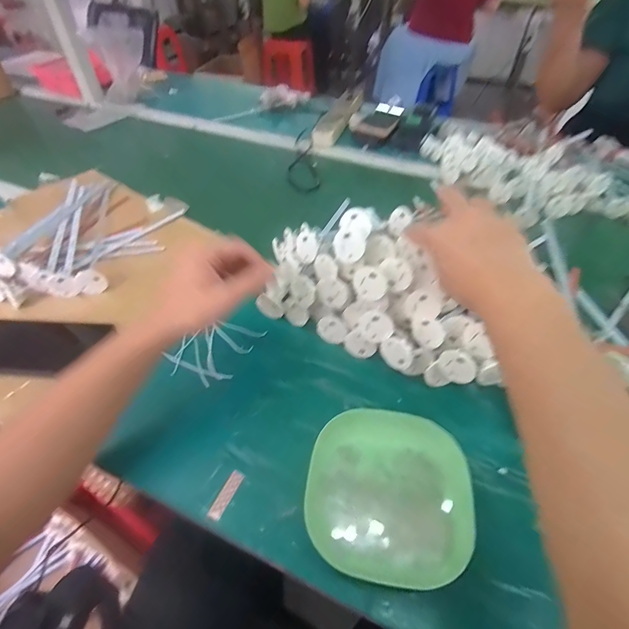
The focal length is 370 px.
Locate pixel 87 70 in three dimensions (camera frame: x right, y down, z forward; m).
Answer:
(-0.648, -0.698, 1.053)

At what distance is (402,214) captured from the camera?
0.503 m

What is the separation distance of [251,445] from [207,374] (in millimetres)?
103

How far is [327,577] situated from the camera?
1.031 feet

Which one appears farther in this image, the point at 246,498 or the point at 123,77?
the point at 123,77

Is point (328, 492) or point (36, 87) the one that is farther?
point (36, 87)

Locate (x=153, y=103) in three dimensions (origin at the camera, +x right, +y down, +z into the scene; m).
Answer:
(-0.482, -0.633, 1.104)

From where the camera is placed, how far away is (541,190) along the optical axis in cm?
67.8

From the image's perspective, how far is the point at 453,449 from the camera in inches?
13.74

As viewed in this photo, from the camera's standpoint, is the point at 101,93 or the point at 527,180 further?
the point at 101,93

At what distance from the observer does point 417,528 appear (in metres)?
0.321

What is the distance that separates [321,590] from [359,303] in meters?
0.283

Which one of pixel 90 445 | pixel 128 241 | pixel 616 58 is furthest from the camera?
pixel 616 58

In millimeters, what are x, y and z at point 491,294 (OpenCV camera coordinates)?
(137, -15, 285)

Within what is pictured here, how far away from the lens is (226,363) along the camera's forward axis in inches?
17.68

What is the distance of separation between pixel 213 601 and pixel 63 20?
1.330 m

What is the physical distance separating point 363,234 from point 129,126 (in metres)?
0.810

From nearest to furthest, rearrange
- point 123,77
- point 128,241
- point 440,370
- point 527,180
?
point 440,370 → point 128,241 → point 527,180 → point 123,77

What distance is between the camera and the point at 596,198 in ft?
2.315

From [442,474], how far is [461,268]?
190mm

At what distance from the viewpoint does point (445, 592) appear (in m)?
0.312

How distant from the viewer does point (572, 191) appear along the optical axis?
2.251ft

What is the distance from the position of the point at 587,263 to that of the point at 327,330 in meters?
0.642
